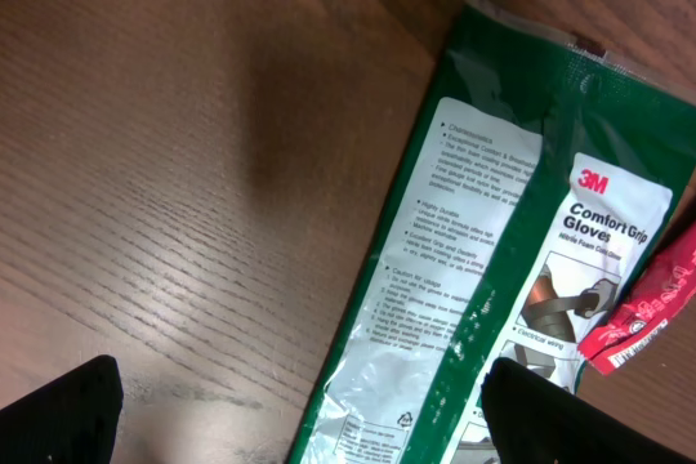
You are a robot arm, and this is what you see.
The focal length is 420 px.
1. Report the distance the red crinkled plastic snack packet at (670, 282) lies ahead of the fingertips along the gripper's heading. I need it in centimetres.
10.0
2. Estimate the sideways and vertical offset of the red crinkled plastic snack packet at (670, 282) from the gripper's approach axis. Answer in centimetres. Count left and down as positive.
(-18.1, 3.9)
